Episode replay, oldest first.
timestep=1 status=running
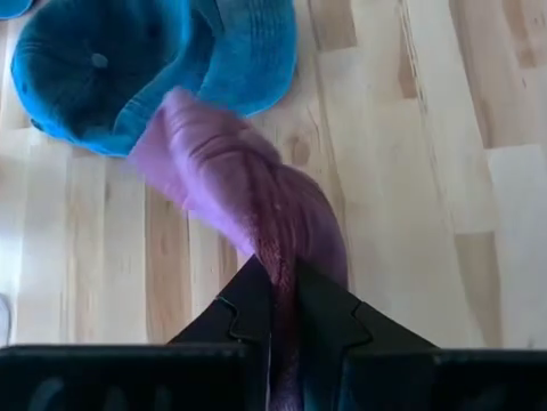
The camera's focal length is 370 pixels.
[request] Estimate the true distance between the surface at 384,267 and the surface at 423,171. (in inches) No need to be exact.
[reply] 4
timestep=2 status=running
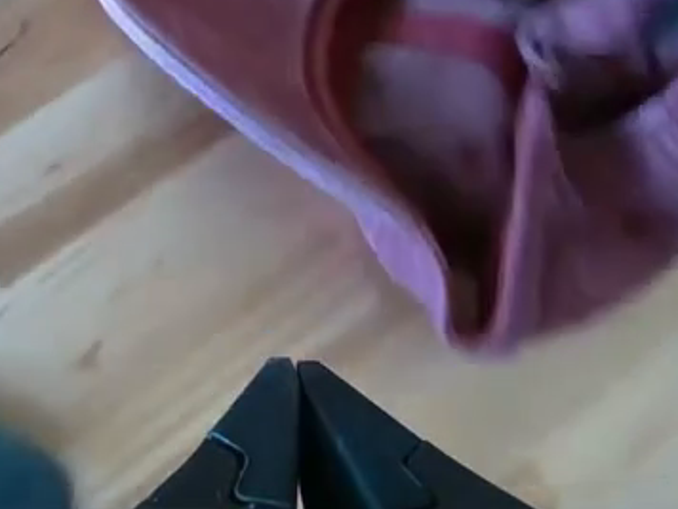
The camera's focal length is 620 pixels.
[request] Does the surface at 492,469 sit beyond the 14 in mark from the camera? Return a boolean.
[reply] False
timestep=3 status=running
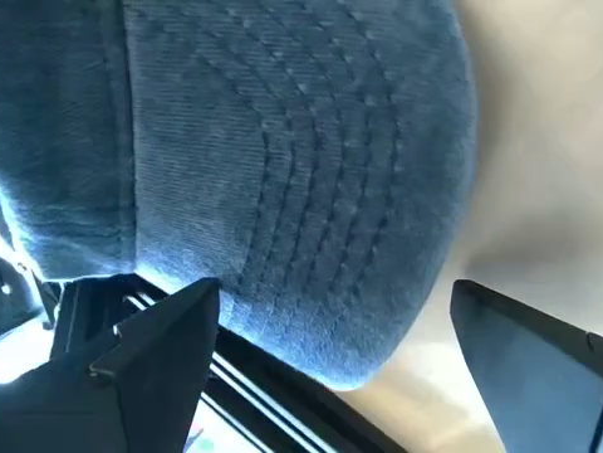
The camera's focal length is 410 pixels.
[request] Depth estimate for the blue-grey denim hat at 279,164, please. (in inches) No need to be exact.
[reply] 4
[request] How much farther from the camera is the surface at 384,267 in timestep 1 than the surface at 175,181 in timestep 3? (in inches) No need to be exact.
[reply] 8
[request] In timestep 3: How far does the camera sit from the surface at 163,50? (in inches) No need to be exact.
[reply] 4
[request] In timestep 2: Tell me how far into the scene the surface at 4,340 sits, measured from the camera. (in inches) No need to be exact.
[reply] 8
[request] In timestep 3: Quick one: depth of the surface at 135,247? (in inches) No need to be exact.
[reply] 5
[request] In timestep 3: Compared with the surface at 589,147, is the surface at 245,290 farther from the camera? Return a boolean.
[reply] True
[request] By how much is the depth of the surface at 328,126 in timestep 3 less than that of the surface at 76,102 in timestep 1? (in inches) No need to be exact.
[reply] 9
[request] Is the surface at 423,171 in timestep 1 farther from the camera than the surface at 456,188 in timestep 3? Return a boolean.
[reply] True
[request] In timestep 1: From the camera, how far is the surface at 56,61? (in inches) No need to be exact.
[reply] 13
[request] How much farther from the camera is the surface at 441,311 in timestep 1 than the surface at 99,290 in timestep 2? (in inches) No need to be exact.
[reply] 3
